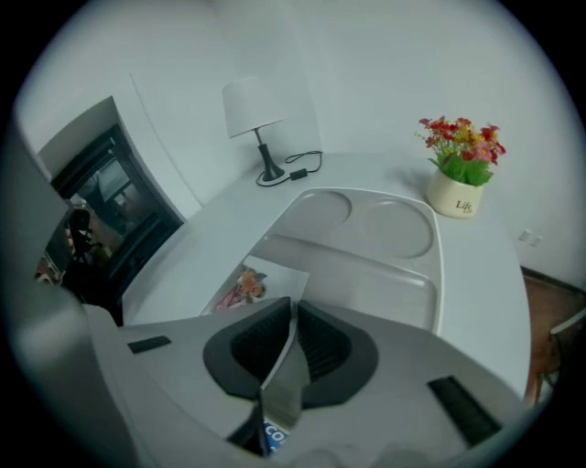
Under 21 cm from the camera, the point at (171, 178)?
nope

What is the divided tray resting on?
A white table.

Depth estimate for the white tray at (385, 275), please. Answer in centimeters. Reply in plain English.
Estimated at 10.1 cm.

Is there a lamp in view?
Yes, there is.

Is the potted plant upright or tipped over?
Upright.

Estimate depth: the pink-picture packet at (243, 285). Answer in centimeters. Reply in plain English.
It's 12.5 cm away.

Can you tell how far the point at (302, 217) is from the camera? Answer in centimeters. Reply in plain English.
I'd say 18.2 cm.

